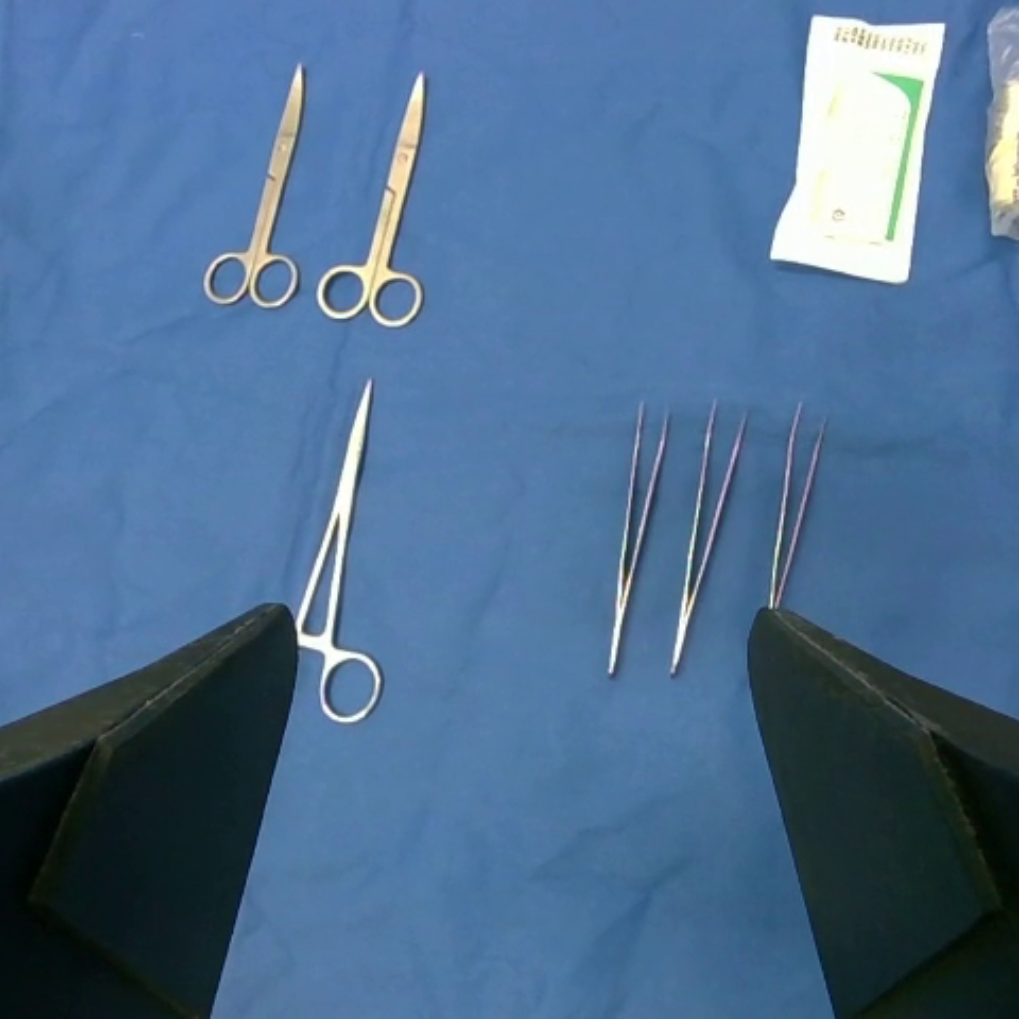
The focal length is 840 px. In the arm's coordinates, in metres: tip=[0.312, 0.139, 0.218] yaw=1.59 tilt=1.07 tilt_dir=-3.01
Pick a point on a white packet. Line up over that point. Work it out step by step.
White packet: pixel (850, 213)
Spot straight below the gripper: (614, 643)
Offset right in the image: about 0.110 m
Offset up in the image: about 0.190 m
Image right, in the arm's axes = (cos(yaw), sin(yaw)) = (cos(1.59), sin(1.59)) = (-0.019, 1.000)
Image up, in the arm's axes = (-sin(yaw), cos(yaw)) = (-1.000, -0.019)
Move = offset right * image right + offset up * image up = 0.110 * (-0.019, 1.000) + 0.190 * (-1.000, -0.019) = (-0.192, 0.106) m
Target = tip + move = (0.312, 0.139) + (-0.192, 0.106) = (0.120, 0.245) m
Distance to move = sqrt((-0.192)^2 + 0.106^2) = 0.219 m
Lined up to begin with (within 0.02 m)? 0.219 >= 0.02, so no
